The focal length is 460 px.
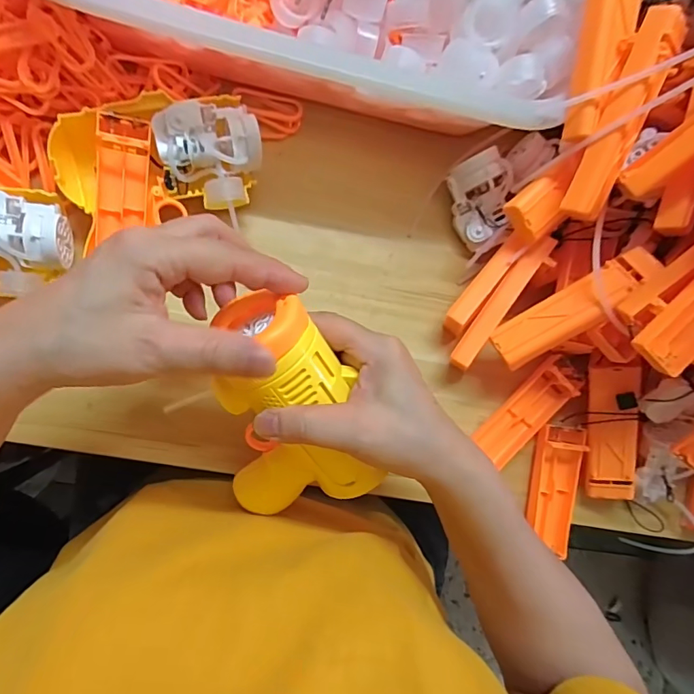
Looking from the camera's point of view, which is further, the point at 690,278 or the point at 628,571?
the point at 628,571

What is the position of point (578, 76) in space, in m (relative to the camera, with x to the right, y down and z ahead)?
(0.137, -0.161, 0.325)

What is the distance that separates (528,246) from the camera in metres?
0.362

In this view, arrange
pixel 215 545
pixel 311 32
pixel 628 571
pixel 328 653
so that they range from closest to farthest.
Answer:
pixel 328 653, pixel 215 545, pixel 311 32, pixel 628 571

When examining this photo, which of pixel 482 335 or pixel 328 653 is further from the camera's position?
pixel 482 335

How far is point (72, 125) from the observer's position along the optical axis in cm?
30.5

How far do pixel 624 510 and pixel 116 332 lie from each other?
1.414 feet

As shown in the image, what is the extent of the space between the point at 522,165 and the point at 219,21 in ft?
0.764

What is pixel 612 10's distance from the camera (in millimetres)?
316

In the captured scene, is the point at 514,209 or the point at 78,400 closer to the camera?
the point at 78,400

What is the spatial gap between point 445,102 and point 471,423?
0.232 m

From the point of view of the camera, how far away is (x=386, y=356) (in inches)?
10.34

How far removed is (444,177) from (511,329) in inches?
5.25

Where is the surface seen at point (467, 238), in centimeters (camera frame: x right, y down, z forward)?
(9.1, -8.1, 39.2)

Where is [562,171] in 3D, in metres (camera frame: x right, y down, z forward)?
(0.140, -0.113, 0.346)

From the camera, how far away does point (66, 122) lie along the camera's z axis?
0.301m

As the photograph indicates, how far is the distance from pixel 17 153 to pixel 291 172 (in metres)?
0.193

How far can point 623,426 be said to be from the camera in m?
0.377

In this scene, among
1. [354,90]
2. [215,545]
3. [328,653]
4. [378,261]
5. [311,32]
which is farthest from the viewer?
[378,261]

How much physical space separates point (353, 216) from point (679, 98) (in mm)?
215

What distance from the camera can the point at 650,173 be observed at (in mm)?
308

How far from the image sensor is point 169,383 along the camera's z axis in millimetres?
343

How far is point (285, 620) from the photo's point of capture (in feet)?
0.689
